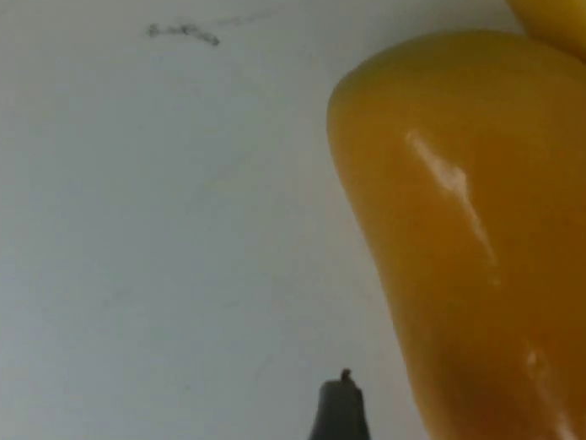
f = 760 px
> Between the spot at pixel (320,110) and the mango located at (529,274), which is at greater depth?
the spot at pixel (320,110)
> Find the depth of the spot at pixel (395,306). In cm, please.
around 16.4 centimeters
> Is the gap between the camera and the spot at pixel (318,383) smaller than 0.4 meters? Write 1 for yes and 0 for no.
1
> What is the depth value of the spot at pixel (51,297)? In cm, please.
around 18.6 centimeters
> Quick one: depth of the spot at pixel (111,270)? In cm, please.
around 18.7 centimeters
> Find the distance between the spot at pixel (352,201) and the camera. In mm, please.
around 169 millimeters
